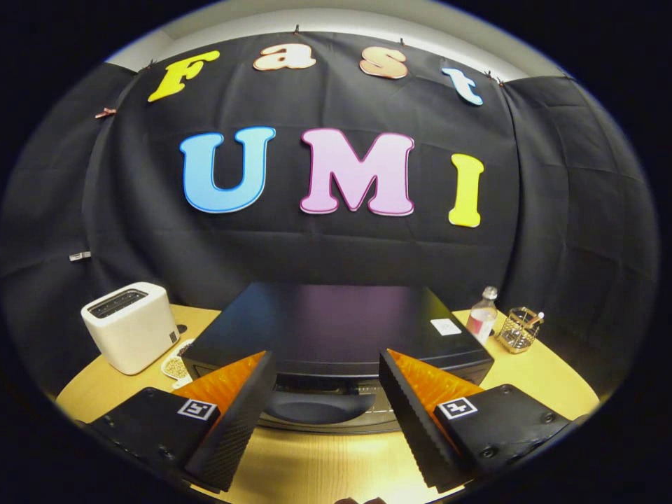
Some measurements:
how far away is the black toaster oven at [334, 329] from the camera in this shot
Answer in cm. 24 cm.
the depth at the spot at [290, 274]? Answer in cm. 69 cm.
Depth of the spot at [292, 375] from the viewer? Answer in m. 0.16 m.
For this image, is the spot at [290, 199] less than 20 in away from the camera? No.
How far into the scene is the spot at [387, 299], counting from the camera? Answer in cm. 32 cm.
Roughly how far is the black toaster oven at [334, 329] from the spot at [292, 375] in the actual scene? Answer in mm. 88 mm.
